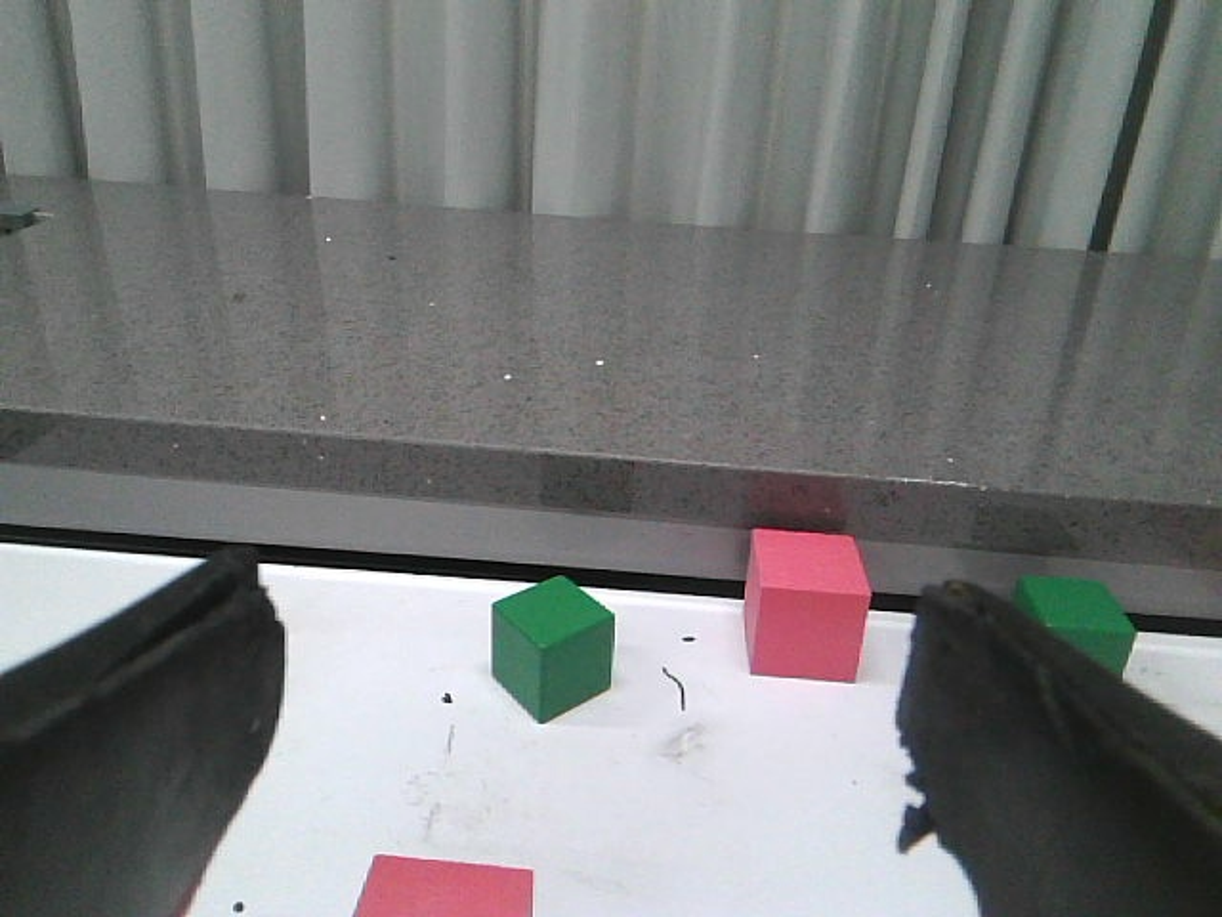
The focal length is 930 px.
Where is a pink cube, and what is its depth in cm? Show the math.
Location: (808, 587)
Edges: (800, 677), (813, 533)
Size in the image = √((813 - 800)² + (677 - 533)²) = 145 px
Physical size ≈ 8.2 cm
Distance from the camera = focal length × physical size / size in the image = 930 × 8.2 / 145 = 52.6 cm
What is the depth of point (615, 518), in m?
0.580
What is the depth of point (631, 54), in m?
1.089
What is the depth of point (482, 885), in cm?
32.9
